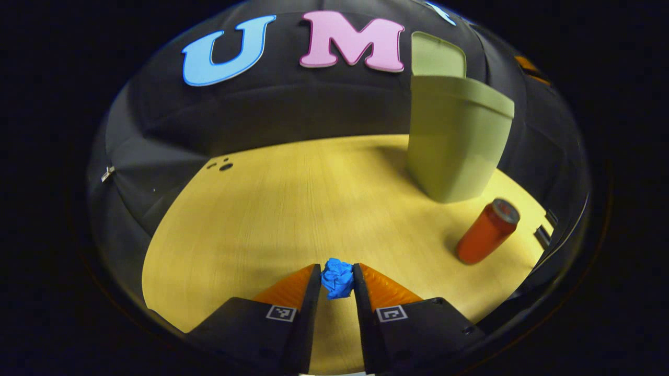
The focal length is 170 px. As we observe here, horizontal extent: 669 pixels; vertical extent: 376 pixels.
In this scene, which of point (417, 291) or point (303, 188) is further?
point (303, 188)

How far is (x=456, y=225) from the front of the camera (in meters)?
0.25

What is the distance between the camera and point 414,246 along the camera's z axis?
9.06 inches

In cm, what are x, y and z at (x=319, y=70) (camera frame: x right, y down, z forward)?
(-4.5, -40.2, 36.8)

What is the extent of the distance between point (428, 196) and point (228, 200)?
0.46 metres

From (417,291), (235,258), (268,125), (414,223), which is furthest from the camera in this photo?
(268,125)

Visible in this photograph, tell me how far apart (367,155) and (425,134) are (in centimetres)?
21.3

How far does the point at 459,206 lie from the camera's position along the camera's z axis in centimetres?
29.4

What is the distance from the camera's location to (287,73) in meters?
0.36

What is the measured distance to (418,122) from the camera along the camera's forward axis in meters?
0.31

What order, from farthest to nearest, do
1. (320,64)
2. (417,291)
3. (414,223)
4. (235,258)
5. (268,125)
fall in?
1. (268,125)
2. (320,64)
3. (414,223)
4. (235,258)
5. (417,291)

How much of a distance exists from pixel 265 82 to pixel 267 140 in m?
0.25

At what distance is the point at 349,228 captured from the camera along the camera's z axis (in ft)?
0.88

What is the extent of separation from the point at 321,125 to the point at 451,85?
0.45m

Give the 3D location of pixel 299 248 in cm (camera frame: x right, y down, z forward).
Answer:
(-5.5, 10.0, 23.8)

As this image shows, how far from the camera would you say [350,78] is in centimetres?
40.7

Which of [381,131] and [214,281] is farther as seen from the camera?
[381,131]

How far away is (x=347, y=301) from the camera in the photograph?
164 millimetres

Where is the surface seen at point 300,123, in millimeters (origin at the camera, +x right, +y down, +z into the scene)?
(-119, -261, 520)

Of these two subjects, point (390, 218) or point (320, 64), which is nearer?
point (390, 218)

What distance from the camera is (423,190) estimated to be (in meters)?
0.34

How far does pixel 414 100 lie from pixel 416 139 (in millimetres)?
104

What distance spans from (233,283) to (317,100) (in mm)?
563
